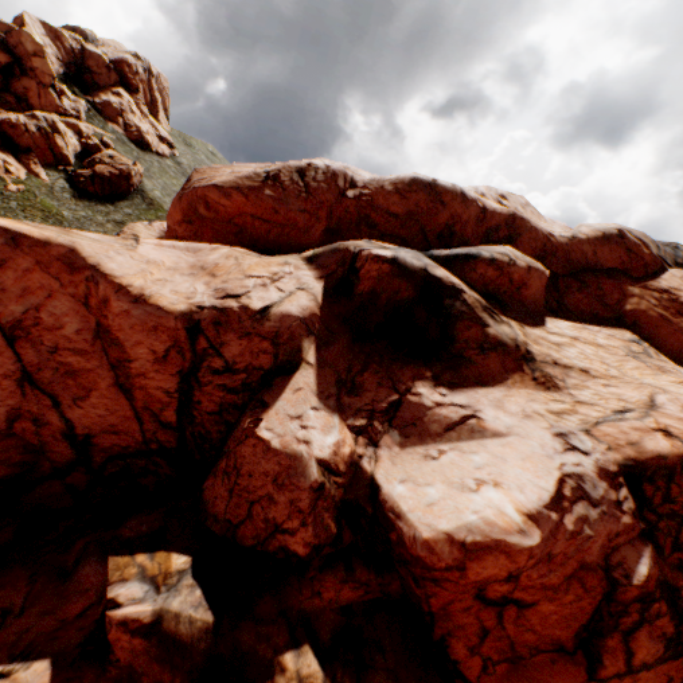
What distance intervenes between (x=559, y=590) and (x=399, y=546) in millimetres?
4410

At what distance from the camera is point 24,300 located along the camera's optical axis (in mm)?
16120

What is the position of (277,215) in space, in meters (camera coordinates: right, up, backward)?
(-3.72, 7.10, -24.82)

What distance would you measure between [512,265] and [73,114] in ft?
225

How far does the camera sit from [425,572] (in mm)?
11271

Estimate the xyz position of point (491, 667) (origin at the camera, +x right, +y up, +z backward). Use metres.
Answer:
(4.18, -9.16, -11.79)

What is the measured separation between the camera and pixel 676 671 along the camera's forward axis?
1217 centimetres

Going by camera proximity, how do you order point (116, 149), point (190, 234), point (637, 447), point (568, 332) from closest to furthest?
1. point (637, 447)
2. point (568, 332)
3. point (190, 234)
4. point (116, 149)

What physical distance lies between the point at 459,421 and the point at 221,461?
338 inches

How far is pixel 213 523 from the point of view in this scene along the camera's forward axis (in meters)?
14.1

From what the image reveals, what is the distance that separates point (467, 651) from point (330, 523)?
5.09 metres

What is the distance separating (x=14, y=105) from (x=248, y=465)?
6737cm

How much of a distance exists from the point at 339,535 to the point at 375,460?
2709mm

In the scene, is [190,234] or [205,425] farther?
[190,234]

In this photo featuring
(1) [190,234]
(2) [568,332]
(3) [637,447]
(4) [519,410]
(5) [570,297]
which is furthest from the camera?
(1) [190,234]

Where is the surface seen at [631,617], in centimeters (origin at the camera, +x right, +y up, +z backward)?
(786, -755, -1177)

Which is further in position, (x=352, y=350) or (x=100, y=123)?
(x=100, y=123)

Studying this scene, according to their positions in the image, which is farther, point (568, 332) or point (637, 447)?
point (568, 332)

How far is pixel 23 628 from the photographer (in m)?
11.3

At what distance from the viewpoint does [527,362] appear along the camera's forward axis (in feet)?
59.8

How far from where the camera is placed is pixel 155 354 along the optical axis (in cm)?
1618

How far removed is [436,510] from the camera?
1213cm

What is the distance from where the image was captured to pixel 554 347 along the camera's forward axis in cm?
1960
